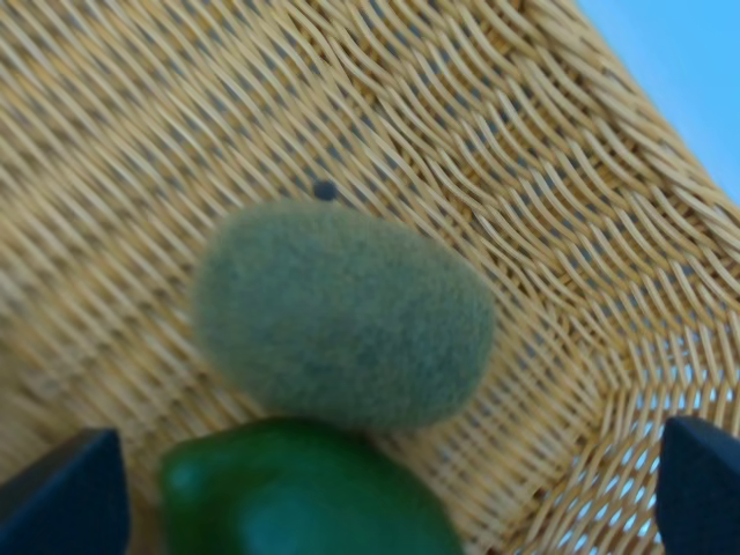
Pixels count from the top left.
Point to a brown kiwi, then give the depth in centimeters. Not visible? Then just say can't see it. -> x=348, y=313, 16 centimetres
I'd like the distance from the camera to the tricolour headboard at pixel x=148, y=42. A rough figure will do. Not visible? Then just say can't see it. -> can't see it
